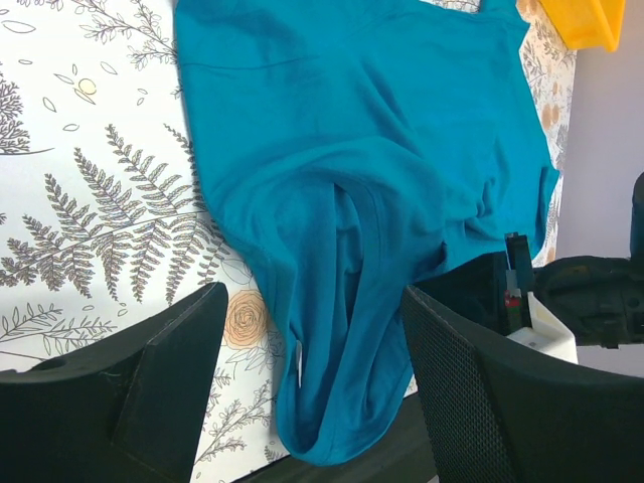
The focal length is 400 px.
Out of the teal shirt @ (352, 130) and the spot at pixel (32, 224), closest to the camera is the spot at pixel (32, 224).
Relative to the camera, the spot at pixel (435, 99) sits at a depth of 0.379 m.
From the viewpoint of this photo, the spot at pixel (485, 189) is 0.458 m away.
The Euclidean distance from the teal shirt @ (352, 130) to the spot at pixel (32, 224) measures 0.216 m.
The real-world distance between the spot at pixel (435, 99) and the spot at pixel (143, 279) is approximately 0.311 m.
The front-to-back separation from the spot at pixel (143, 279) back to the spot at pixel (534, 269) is 0.062 m.
